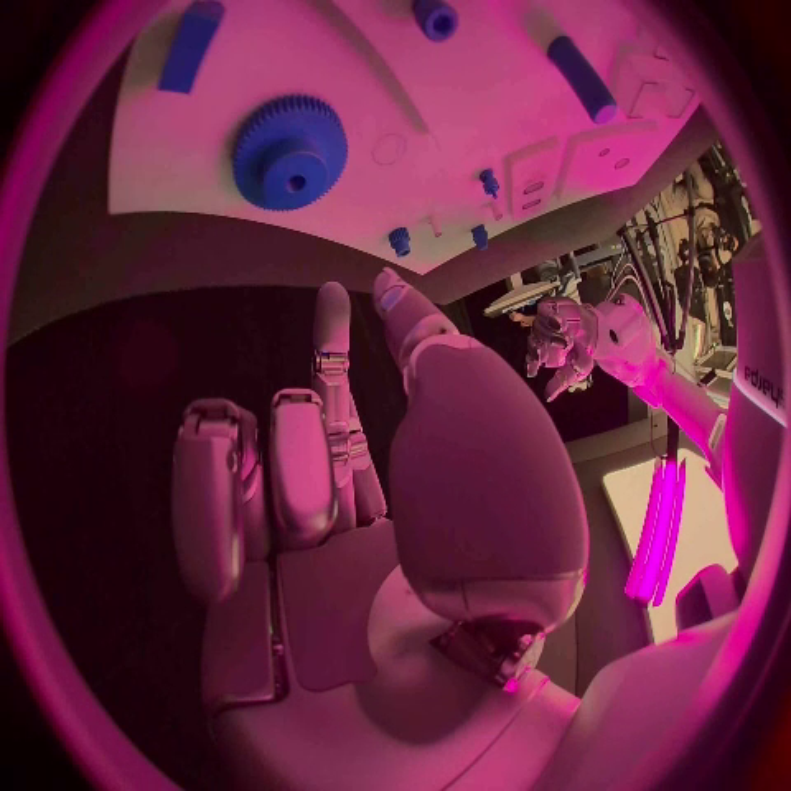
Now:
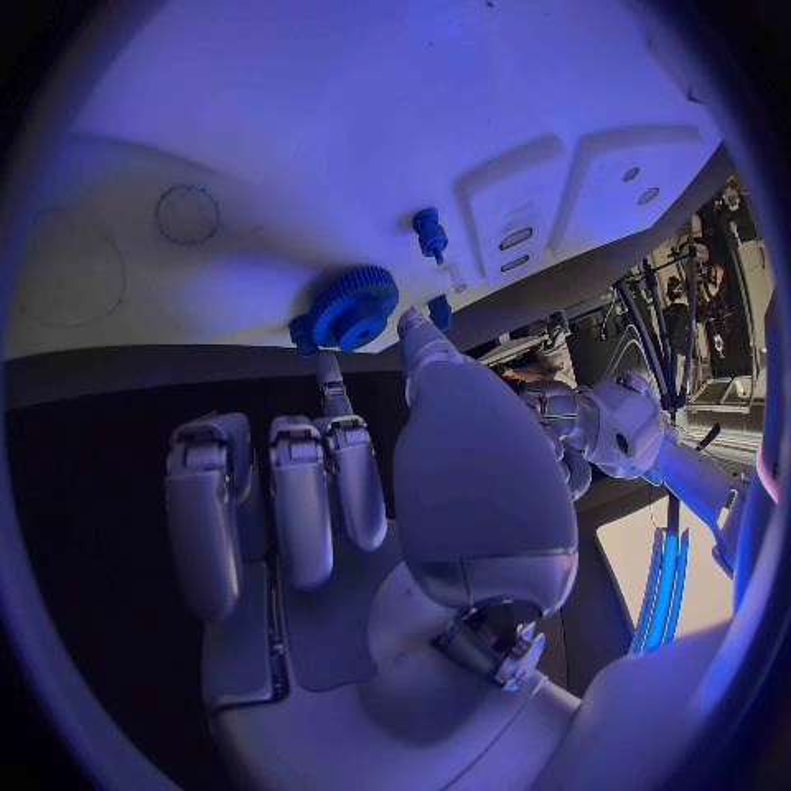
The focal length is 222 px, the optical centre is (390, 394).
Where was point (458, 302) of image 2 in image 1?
[494, 230]
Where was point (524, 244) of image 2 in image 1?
[538, 191]
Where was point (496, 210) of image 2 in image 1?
[524, 171]
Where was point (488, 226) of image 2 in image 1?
[519, 180]
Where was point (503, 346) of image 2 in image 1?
[516, 291]
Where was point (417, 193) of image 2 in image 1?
[486, 161]
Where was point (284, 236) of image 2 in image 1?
[421, 172]
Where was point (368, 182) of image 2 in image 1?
[468, 154]
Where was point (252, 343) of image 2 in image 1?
[359, 246]
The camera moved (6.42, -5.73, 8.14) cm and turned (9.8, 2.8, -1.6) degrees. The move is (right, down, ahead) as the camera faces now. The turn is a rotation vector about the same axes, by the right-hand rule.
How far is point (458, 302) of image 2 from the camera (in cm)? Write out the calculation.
Match in image 1: (494, 230)
Lens distortion: too large to triangulate
Depth by eye ≈ 22.3 cm
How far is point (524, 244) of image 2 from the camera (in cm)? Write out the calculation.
Match in image 1: (538, 191)
Lens distortion: too large to triangulate
Depth by eye ≈ 12.7 cm
